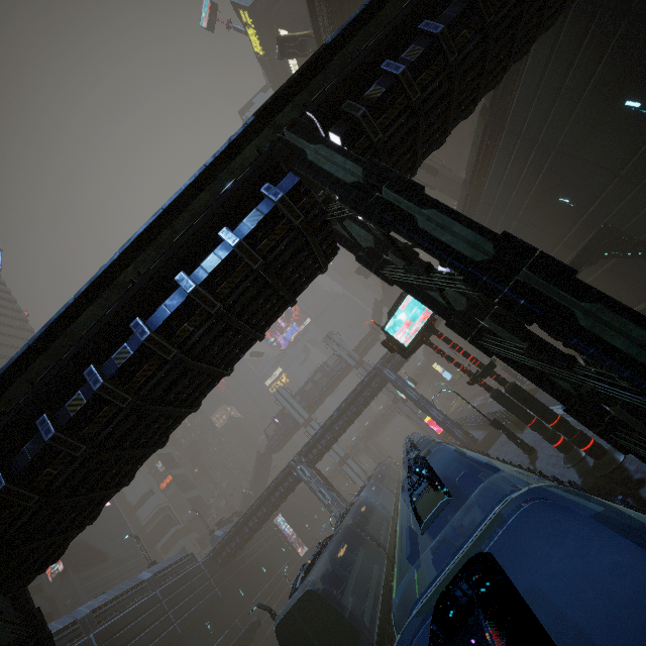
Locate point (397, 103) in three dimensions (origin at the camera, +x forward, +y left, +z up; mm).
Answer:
(7355, -1689, 4999)

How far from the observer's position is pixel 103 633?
840 inches

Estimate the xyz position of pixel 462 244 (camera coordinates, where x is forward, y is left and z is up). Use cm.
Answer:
(568, -246, 138)

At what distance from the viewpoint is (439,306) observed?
26.5 ft

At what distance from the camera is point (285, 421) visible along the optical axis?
60438 mm

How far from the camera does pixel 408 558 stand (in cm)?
576

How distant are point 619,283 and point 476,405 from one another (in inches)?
1310

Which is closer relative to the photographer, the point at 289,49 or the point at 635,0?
the point at 635,0

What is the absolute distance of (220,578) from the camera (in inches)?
1264

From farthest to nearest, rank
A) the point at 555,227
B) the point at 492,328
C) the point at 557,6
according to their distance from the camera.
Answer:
the point at 555,227, the point at 557,6, the point at 492,328

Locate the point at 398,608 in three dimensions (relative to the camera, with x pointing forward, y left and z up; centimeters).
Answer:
(1390, -324, -1227)

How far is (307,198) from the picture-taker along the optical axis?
7148 mm

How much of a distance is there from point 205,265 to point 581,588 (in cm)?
715

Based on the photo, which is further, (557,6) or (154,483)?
(154,483)

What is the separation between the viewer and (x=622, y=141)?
14508mm

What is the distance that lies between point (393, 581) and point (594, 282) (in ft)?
72.8

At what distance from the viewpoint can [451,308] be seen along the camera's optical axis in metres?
7.39

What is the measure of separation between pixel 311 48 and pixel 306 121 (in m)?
28.5

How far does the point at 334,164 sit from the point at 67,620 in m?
31.8

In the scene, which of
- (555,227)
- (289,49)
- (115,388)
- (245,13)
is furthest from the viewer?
(245,13)

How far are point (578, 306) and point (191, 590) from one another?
1462 inches

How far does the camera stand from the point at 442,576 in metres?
3.16

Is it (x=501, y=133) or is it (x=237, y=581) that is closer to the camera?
(x=501, y=133)
